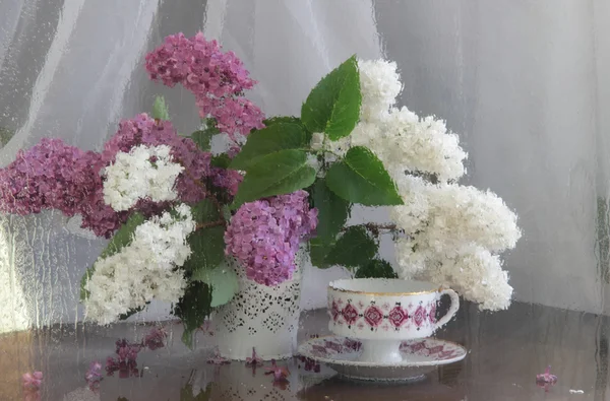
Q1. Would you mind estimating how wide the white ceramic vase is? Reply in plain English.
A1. From the image, the width of the white ceramic vase is estimated at 9.9 cm.

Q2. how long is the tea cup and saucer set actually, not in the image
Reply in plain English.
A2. Tip to tip, the tea cup and saucer set measures about 13.7 cm.

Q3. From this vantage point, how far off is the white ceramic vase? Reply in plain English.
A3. The distance from the camera to the white ceramic vase is 115.9 cm.

